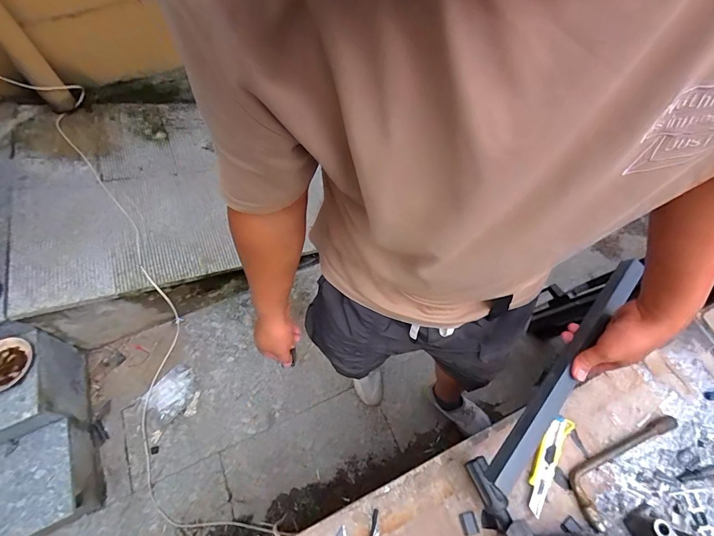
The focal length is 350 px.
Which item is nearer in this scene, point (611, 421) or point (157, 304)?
point (611, 421)

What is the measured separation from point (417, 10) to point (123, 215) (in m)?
1.603

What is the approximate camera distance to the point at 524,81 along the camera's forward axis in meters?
0.200

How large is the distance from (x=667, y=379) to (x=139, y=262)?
1603 mm

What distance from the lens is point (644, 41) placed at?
0.586 feet

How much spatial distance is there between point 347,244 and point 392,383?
1.031 metres

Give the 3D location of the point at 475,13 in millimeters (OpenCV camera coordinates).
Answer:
(62, -132, 183)

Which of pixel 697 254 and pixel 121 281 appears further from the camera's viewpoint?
pixel 121 281

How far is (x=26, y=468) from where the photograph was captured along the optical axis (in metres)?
1.139

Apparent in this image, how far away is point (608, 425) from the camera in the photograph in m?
0.658

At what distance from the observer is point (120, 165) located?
163.8 centimetres

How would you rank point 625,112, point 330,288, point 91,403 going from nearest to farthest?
point 625,112 < point 330,288 < point 91,403

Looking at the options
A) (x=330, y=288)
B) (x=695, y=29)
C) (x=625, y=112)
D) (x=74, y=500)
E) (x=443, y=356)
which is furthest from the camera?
(x=74, y=500)

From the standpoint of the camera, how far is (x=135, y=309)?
1356mm

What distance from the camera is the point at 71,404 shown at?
49.37 inches

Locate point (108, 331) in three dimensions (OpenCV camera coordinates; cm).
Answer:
(-99.9, 25.5, 141.0)

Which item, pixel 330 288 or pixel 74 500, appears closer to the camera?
pixel 330 288

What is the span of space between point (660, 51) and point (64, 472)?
5.430 feet

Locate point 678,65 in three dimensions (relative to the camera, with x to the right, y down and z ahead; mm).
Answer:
(171, -108, 186)

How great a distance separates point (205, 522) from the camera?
116.4cm

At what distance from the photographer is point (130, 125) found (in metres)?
1.834

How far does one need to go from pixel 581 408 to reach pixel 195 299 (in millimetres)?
1364

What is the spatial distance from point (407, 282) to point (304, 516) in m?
1.110
